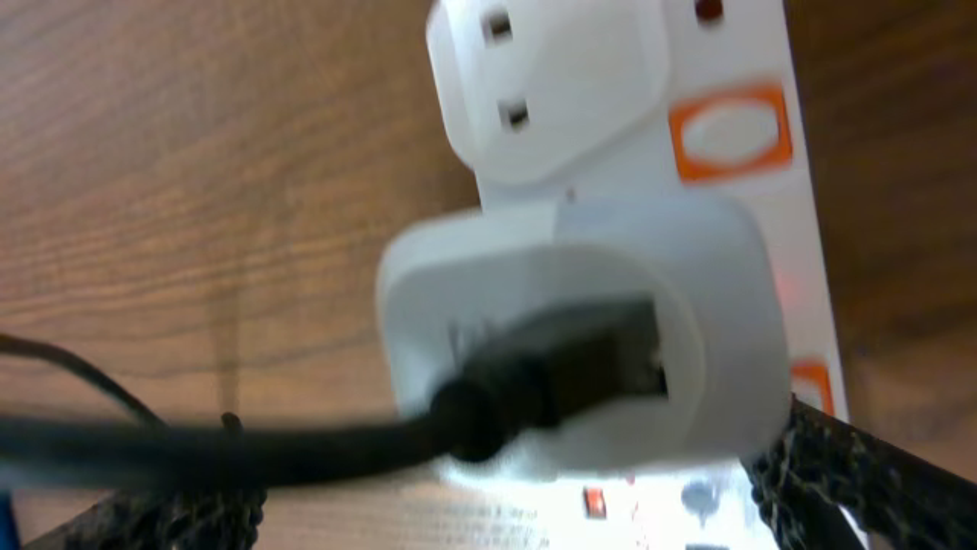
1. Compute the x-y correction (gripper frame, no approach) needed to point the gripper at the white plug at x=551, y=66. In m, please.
Right by 0.014m, then up by 0.068m.
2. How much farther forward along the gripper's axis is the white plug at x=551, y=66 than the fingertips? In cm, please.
3.8cm.
